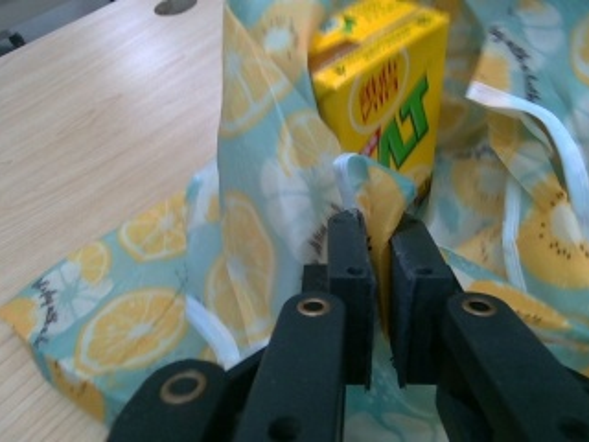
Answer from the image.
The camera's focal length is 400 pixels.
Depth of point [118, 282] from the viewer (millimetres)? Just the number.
221
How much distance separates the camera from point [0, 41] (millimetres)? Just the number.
1785
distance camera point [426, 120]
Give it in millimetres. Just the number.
179
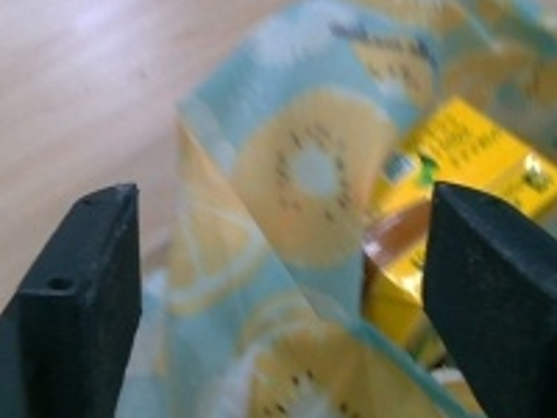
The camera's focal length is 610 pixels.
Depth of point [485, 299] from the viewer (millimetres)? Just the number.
86
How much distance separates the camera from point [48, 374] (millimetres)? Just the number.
70
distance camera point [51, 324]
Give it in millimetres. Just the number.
68
